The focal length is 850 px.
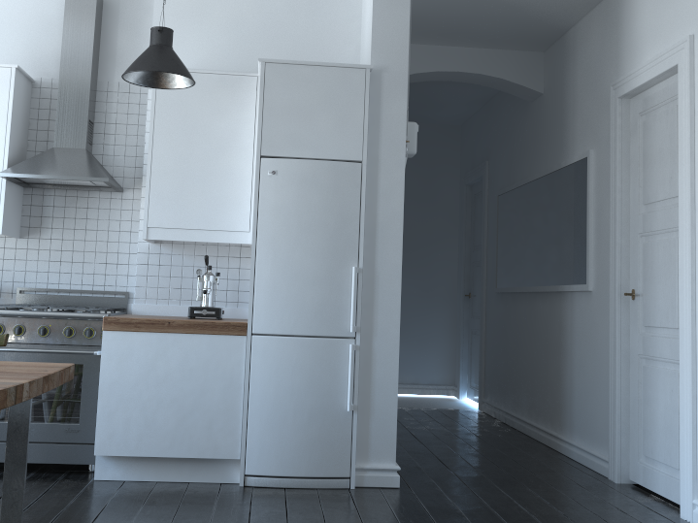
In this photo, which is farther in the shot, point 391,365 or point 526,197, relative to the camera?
point 526,197

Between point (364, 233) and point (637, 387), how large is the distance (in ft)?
6.14

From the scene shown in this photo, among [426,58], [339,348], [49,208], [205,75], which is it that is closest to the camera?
[339,348]

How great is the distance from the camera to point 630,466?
17.1 ft

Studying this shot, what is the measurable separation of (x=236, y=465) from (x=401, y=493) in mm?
912

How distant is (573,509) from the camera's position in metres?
4.50

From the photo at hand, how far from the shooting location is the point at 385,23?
4.96 meters

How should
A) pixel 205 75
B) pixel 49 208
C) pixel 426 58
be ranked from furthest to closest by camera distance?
pixel 426 58 > pixel 49 208 > pixel 205 75

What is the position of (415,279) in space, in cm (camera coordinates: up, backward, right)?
(-21, -978, 76)

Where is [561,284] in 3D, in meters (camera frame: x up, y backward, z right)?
(-0.17, -6.29, 1.55)

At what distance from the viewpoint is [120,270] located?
217 inches

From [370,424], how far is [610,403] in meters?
1.56

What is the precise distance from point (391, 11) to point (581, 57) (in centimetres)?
178

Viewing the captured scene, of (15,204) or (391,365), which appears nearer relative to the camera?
(391,365)

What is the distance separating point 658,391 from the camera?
192 inches

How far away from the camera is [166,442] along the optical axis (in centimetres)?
468

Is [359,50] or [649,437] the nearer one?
[649,437]

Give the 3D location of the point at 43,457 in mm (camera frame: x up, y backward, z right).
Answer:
(-1080, -4787, -1691)

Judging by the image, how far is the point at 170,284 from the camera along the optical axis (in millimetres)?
5398

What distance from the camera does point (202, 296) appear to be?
5.13 metres

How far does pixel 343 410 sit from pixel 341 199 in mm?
1169

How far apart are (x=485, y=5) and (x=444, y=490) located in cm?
324

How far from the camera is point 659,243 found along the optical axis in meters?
4.90
